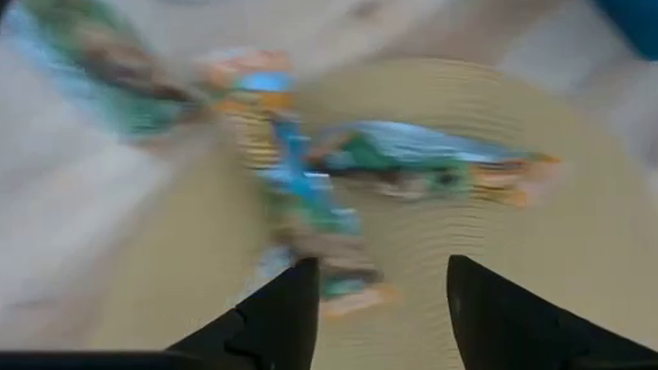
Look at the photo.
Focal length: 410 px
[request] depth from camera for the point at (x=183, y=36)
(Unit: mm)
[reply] around 197mm
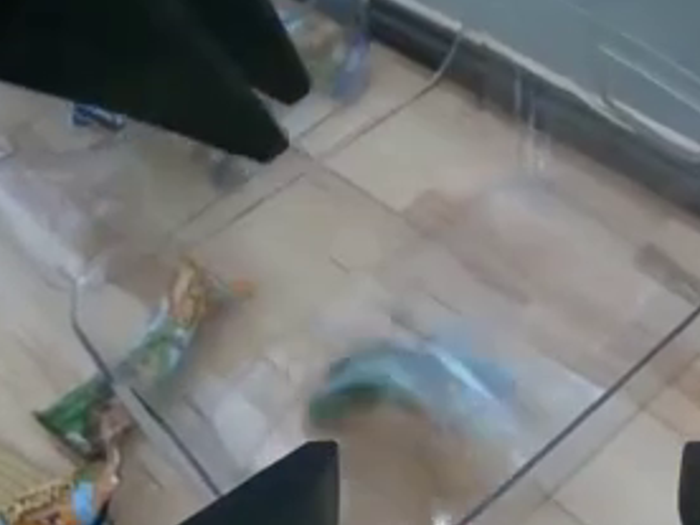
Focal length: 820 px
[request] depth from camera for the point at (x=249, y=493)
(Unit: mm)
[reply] around 87mm
